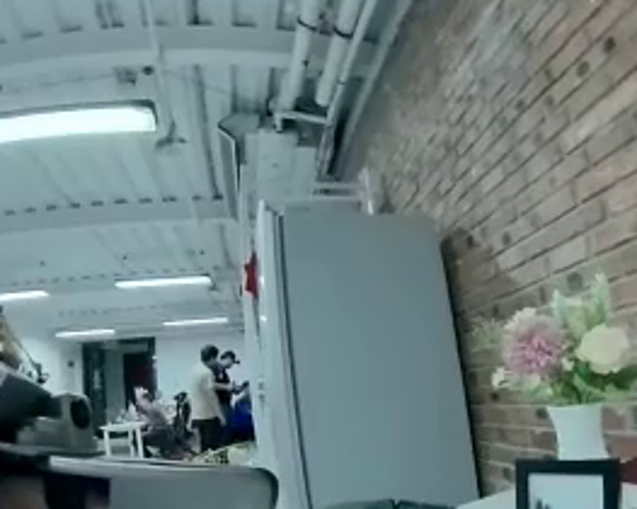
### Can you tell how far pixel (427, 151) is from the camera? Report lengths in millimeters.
1349 mm

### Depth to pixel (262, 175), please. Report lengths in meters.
2.845 m

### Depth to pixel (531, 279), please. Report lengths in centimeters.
79.6 cm

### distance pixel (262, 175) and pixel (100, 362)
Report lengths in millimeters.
3711 mm

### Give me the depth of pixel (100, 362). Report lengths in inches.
182.2 in

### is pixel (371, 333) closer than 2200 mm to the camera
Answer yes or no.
yes

